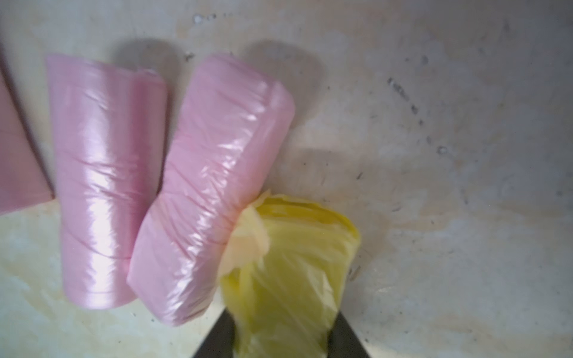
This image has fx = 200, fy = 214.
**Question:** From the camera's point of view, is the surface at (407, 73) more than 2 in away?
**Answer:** yes

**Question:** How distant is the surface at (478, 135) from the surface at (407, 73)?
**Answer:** 1.4 in

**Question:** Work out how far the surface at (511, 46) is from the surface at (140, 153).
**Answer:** 5.5 in

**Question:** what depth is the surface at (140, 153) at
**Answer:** 3.1 in

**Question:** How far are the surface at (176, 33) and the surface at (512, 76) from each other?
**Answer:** 5.2 in

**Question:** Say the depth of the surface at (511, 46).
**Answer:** 2.8 in

